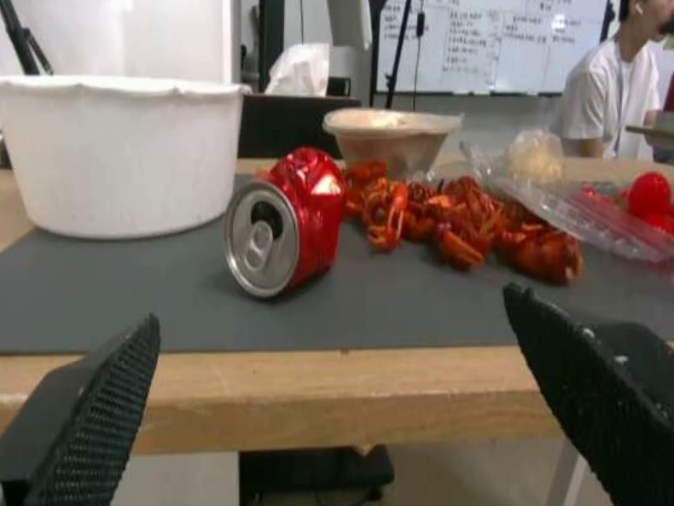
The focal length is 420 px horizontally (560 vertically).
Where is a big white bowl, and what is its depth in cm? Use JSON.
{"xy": [116, 148], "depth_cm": 30.3}
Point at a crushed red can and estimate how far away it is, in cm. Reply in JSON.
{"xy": [286, 220], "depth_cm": 24.2}
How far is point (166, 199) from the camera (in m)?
0.336
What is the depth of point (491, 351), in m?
0.221
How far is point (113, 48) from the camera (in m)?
0.722
